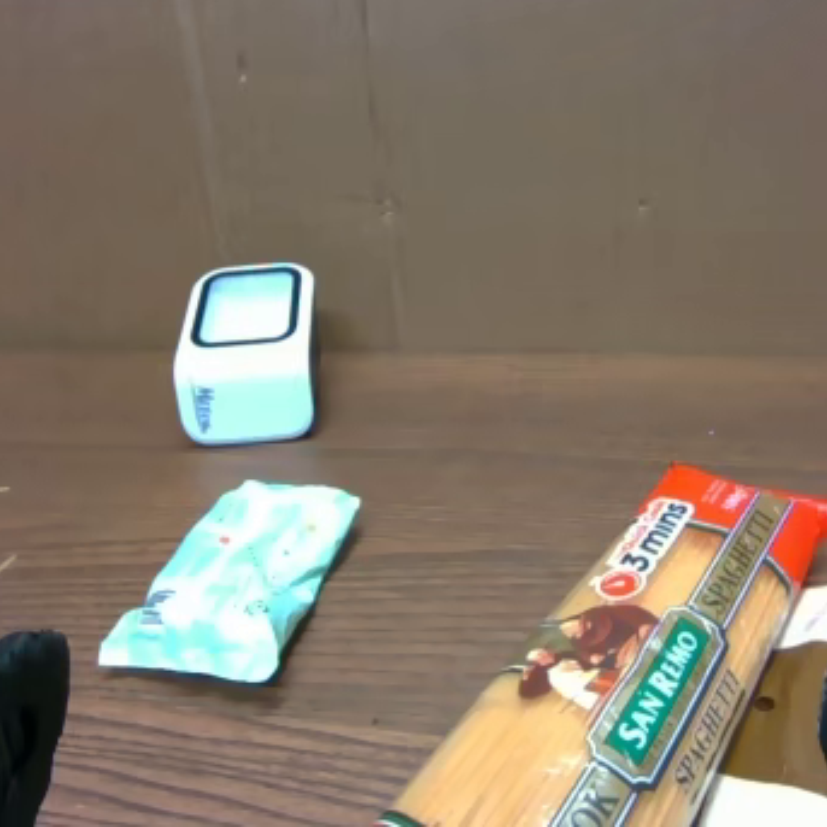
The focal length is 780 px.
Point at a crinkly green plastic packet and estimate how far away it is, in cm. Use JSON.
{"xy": [239, 582], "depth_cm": 35.5}
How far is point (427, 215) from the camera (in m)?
0.61
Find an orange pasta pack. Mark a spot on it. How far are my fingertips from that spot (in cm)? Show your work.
Where the fingertips would meet: pixel (437, 676), depth ≈ 9.5 cm
Orange pasta pack: pixel (582, 746), depth ≈ 25.8 cm
Ahead = object depth - fingertip depth = 25.8 - 9.5 = 16.3 cm
Right of the fingertips ≈ 4.8 cm
Down from the fingertips ≈ 8.3 cm
Distance = √(ahead² + right² + down²) = √(16.3² + 4.8² + 8.3²) = 18.9 cm
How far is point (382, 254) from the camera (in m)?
0.63
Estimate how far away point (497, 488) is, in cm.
46.6
